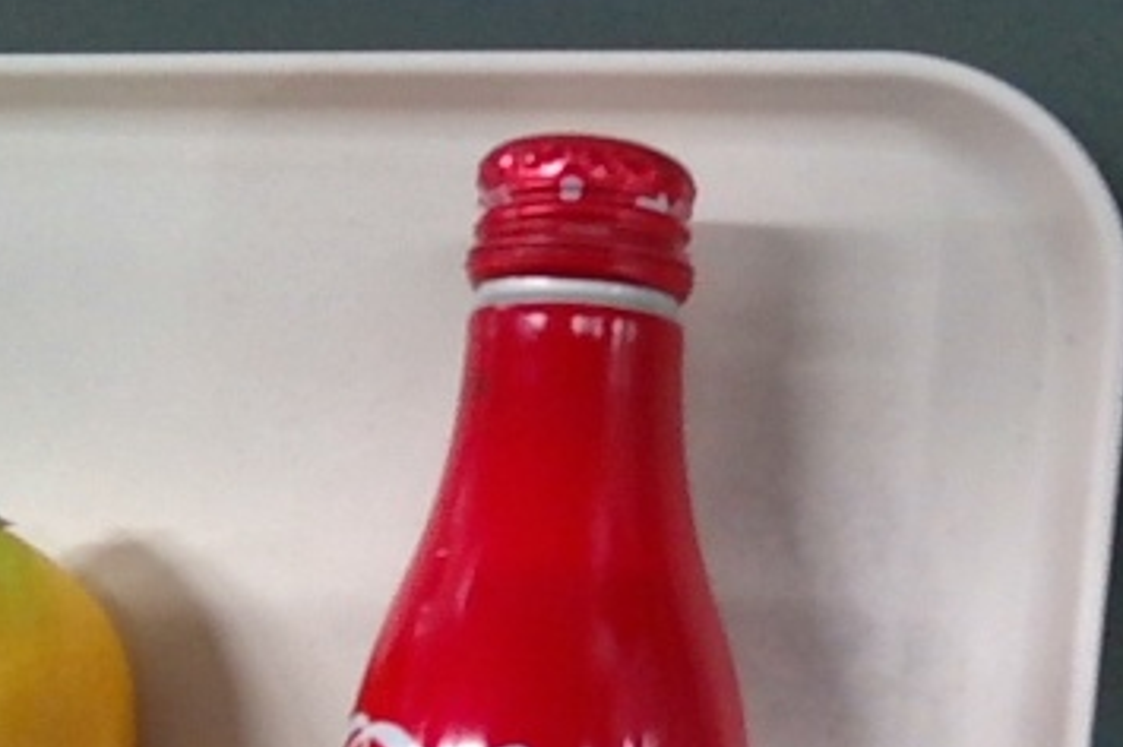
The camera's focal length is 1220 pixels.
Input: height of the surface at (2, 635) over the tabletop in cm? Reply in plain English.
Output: Measured up from the tabletop, the surface at (2, 635) is at 4 cm.
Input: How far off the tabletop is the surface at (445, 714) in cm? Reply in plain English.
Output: The surface at (445, 714) is 5 cm above the tabletop.
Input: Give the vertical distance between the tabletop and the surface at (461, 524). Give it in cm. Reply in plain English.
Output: Measured up from the tabletop, the surface at (461, 524) is at 4 cm.
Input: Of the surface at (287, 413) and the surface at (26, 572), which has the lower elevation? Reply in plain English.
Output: The one that's lower is the surface at (287, 413).
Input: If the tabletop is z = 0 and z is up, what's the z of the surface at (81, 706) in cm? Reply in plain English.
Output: Relative to the tabletop, the height of the surface at (81, 706) is 3 cm.
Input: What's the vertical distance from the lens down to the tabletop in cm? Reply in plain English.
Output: The lens's height over the tabletop is 19 cm.
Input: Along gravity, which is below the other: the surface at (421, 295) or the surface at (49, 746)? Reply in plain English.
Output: The one that's lower is the surface at (421, 295).
